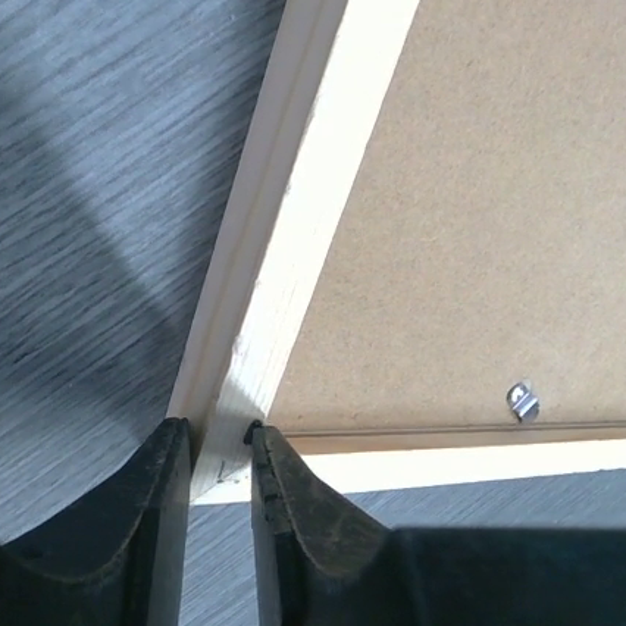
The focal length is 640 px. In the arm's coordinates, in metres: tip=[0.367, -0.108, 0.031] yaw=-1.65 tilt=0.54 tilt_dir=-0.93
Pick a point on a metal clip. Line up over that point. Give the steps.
Metal clip: at (523, 403)
Going straight down, the gripper lands at: (216, 432)
Offset right in the picture ~ 0.114 m
Offset up in the picture ~ -0.028 m (measured parallel to the ground, though from here the point appears above the landing spot)
Picture right, in the arm's axes = (cos(yaw), sin(yaw)) = (cos(-1.65), sin(-1.65)) = (-0.079, -0.997)
Picture up, in the arm's axes = (-sin(yaw), cos(yaw)) = (0.997, -0.079)
Move = offset right * picture right + offset up * picture up = 0.114 * (-0.079, -0.997) + (-0.028) * (0.997, -0.079) = (-0.037, -0.111) m
Target = tip + move = (0.367, -0.108) + (-0.037, -0.111) = (0.330, -0.219) m
Distance to move = sqrt((-0.037)**2 + (-0.111)**2) = 0.117 m
Lined up already (within 0.02 m)? 0.117 >= 0.02, so no
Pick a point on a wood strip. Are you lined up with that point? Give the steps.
Wood strip: at (343, 36)
Going straight down, the gripper lands at: (216, 432)
Offset right in the picture ~ 0.023 m
Offset up in the picture ~ 0.083 m
Picture right, in the arm's axes = (cos(yaw), sin(yaw)) = (cos(-1.65), sin(-1.65)) = (-0.079, -0.997)
Picture up, in the arm's axes = (-sin(yaw), cos(yaw)) = (0.997, -0.079)
Move = offset right * picture right + offset up * picture up = 0.023 * (-0.079, -0.997) + 0.083 * (0.997, -0.079) = (0.081, -0.029) m
Target = tip + move = (0.367, -0.108) + (0.081, -0.029) = (0.448, -0.137) m
Distance to move = sqrt(0.081**2 + (-0.029)**2) = 0.086 m
Lined up (within 0.02 m)? 0.086 >= 0.02, so no
